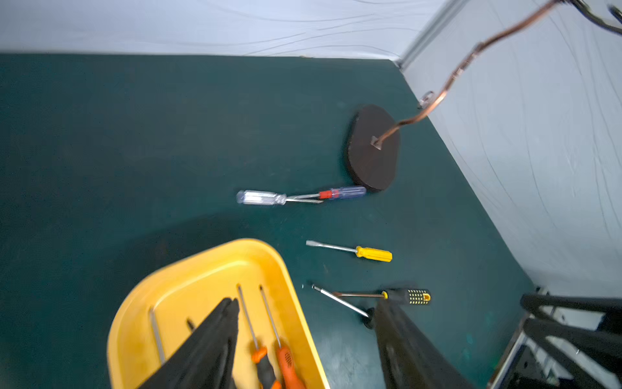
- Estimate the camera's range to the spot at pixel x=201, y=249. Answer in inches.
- 11.1in
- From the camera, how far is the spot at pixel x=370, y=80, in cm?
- 59.3cm
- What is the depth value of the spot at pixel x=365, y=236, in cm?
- 39.7cm
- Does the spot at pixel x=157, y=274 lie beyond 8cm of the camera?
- yes
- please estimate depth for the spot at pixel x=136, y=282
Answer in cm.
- 24.5cm
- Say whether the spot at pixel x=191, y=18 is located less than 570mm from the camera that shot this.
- yes
